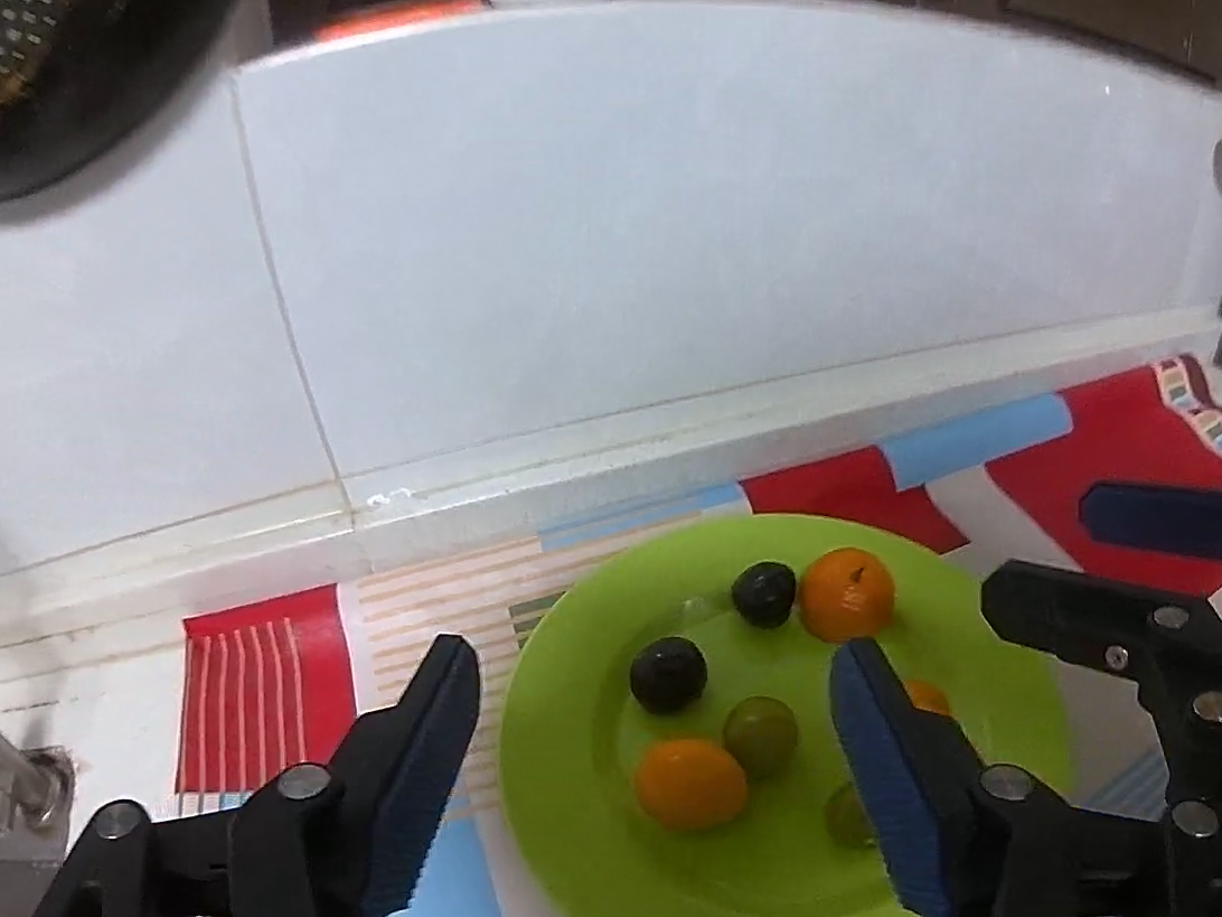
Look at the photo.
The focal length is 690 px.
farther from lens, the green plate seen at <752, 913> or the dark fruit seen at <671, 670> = the dark fruit
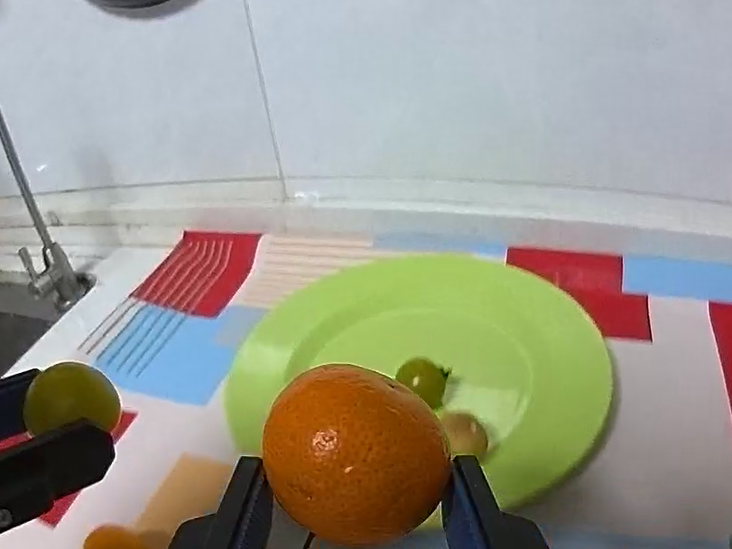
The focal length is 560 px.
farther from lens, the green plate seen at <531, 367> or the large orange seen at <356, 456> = the green plate
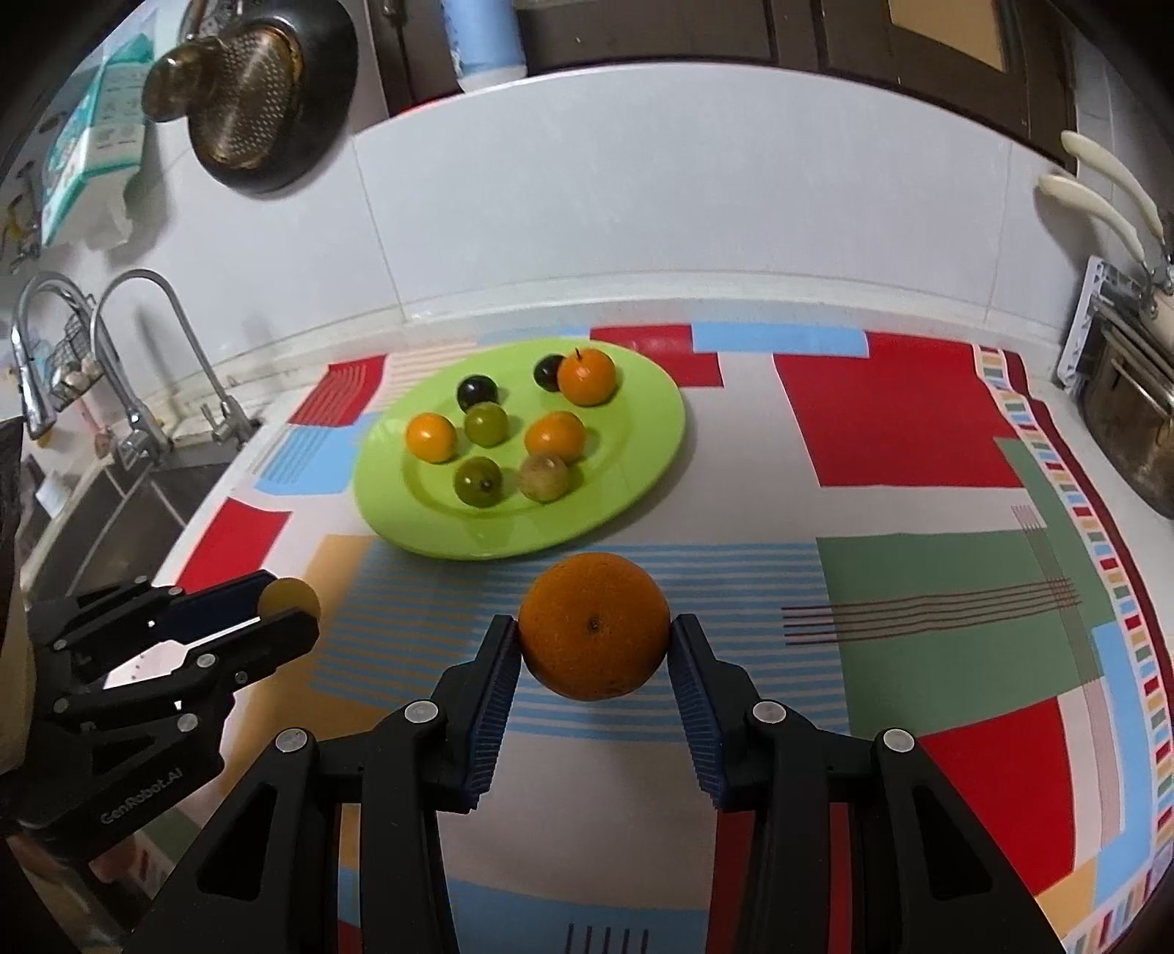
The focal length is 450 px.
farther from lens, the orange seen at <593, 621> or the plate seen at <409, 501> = the plate
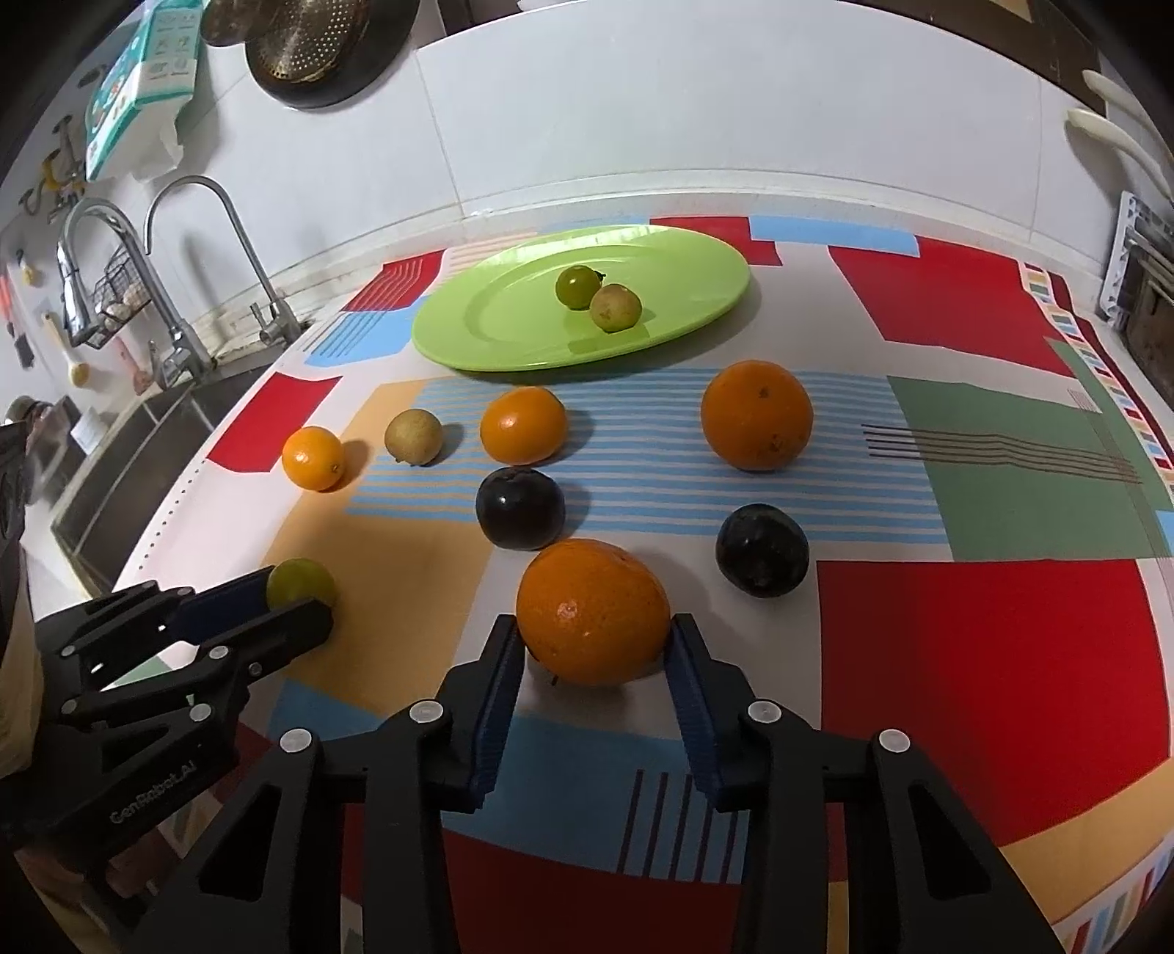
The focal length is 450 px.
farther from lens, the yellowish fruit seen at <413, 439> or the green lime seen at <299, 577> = the yellowish fruit
